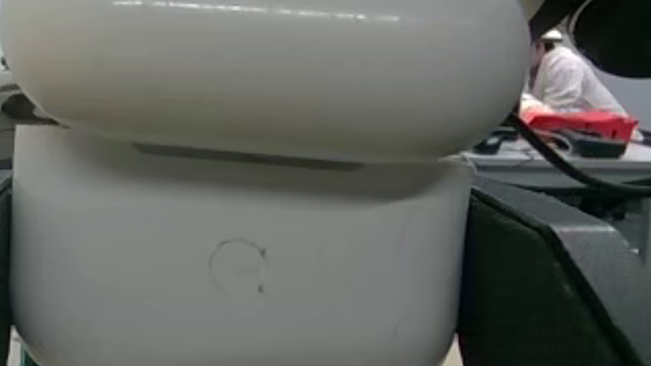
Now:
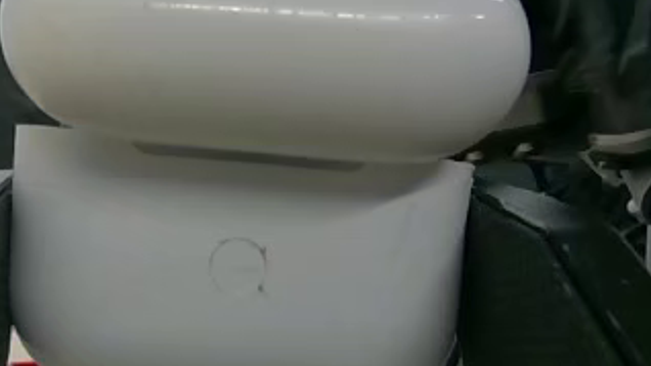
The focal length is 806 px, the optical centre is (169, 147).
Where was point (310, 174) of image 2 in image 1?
moved
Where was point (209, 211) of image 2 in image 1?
moved
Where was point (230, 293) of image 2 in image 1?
moved
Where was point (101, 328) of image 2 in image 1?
moved
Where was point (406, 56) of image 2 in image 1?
moved
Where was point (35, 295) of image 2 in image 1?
on the gripper
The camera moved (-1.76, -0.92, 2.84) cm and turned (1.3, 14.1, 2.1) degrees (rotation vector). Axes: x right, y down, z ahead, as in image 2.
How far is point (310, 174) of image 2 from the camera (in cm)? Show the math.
In image 1: it moved, so can't triangulate
Depth ≈ 8.5 cm
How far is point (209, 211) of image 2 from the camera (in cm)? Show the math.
In image 1: it moved, so can't triangulate
Depth ≈ 8.6 cm
